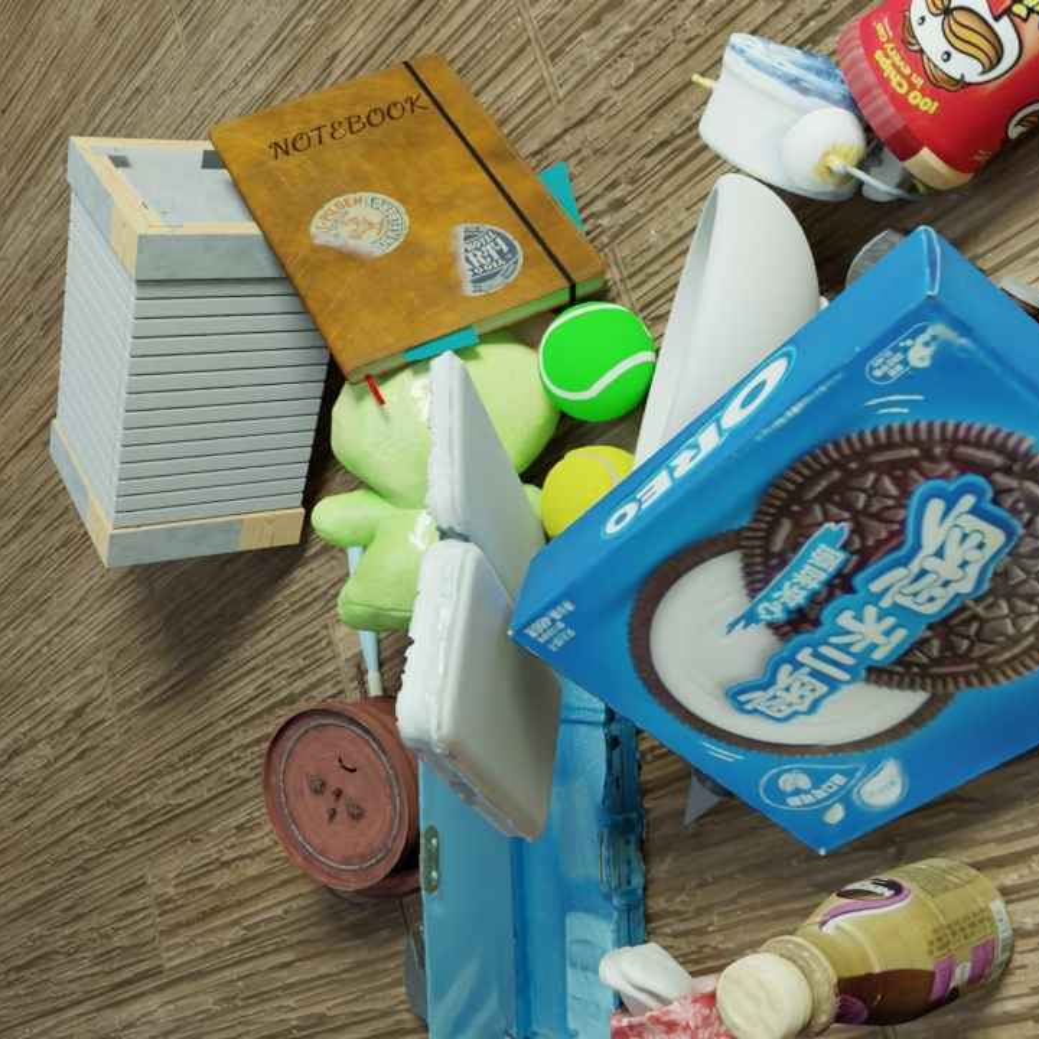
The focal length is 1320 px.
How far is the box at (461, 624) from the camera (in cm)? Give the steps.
Endpoints: (448, 353), (538, 837)
Physical size ≈ 23.6 cm
Size in the image = √((538 − 448)² + (837 − 353)²) = 492 px
Distance from the camera = focal length × physical size ÷ size in the image = 1320 × 23.6 ÷ 492 = 63.3 cm
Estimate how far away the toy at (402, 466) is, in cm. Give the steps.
Endpoints: (536, 353), (338, 617)
Physical size ≈ 19.2 cm
Size in the image = √((536 − 338)² + (617 − 353)²) = 330 px
Distance from the camera = focal length × physical size ÷ size in the image = 1320 × 19.2 ÷ 330 = 76.8 cm
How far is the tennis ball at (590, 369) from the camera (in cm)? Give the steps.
Endpoints: (595, 301), (595, 422)
Physical size ≈ 6.7 cm
Size in the image = 422 − 301 = 121 px
Distance from the camera = focal length × physical size ÷ size in the image = 1320 × 6.7 ÷ 121 = 73.1 cm
